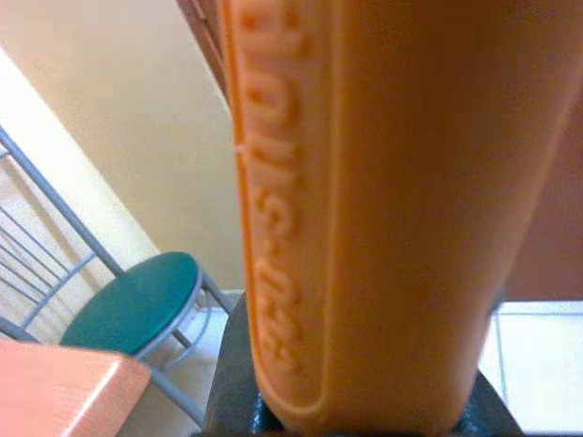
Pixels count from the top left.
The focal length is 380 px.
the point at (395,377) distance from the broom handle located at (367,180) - 1.3 in
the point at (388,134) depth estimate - 1.9 in
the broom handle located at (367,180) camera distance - 2.0 in
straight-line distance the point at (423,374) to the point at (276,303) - 1.0 in
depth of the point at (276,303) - 2.5 in
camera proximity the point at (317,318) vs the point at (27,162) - The point at (317,318)
